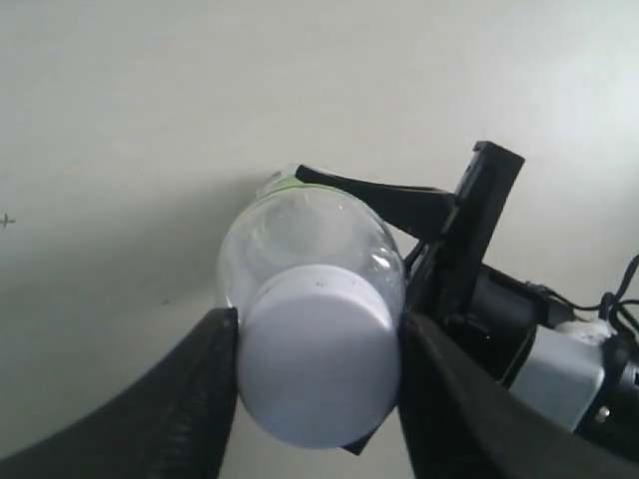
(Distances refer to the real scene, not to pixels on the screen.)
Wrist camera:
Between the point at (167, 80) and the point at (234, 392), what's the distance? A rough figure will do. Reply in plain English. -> Measured point to point, the point at (167, 80) and the point at (234, 392) are 251 mm apart.
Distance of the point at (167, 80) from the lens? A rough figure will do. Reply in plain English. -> From the lens, the point at (167, 80) is about 307 mm away.
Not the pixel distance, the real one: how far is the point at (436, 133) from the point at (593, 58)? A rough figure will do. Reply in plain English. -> The 3D distance between the point at (436, 133) and the point at (593, 58) comes to 158 mm.
